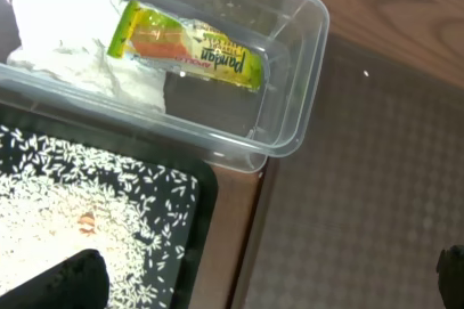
How long is a straight line from the fingertips to the white napkin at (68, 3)?
1: 0.19 m
2: 0.30 m
3: 0.47 m
4: 0.74 m
=> 2
